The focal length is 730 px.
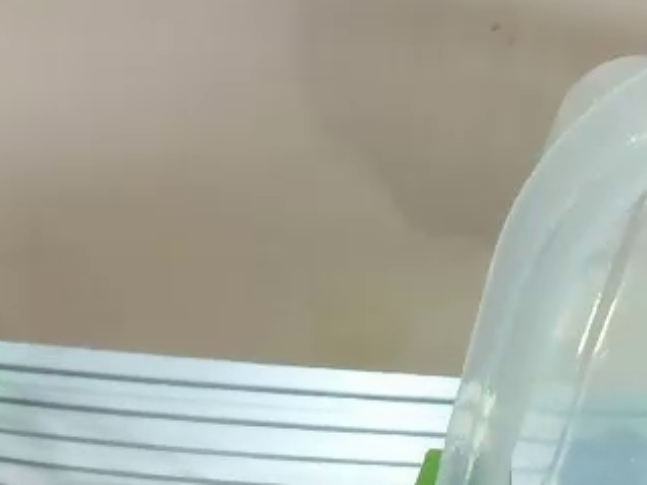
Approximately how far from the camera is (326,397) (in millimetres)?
511

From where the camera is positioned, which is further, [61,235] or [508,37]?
[61,235]

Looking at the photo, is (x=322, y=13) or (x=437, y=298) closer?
(x=322, y=13)

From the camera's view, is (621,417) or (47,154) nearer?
(621,417)

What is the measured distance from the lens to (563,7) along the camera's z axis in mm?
263

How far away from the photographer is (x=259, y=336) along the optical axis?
324 millimetres

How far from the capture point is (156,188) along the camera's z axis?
0.30 metres

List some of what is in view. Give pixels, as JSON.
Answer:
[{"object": "large shallow clear tub", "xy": [577, 229]}]

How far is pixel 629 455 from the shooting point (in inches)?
7.97

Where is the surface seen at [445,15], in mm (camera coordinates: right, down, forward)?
(44, -87, 266)

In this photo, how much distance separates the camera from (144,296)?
31.7cm

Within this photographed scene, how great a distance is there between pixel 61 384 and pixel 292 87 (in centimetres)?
32.9

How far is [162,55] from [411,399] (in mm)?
325

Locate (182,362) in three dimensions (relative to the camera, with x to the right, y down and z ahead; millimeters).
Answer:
(-98, 81, 496)

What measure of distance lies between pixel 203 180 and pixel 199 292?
2.00 inches

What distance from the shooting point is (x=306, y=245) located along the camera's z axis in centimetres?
30.5

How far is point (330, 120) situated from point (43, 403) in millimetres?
351

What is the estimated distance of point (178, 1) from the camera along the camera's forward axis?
266mm
